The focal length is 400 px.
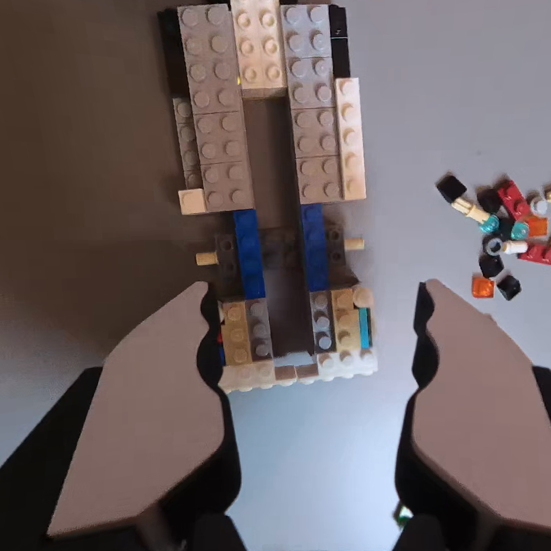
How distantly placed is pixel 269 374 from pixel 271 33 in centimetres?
12.0

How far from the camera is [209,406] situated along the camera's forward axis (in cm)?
8.0

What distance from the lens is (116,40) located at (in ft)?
0.513

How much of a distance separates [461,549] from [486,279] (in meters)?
0.132

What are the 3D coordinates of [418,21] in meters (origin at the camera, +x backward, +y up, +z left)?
(-0.158, 0.097, -0.057)

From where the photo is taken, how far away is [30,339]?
0.546 feet

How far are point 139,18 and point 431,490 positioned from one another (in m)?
0.172

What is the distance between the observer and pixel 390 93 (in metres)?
0.161

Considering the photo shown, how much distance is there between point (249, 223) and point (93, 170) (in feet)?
0.204

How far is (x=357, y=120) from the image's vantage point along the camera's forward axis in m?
0.144

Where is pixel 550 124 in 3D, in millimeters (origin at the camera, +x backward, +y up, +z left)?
(-164, 63, -118)

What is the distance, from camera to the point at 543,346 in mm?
175

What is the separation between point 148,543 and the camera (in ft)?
0.201

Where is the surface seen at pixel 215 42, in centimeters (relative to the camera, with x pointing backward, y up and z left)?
(-14.0, 7.4, 1.8)

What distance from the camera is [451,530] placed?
0.202 feet

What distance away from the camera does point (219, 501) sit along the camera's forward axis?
72 millimetres
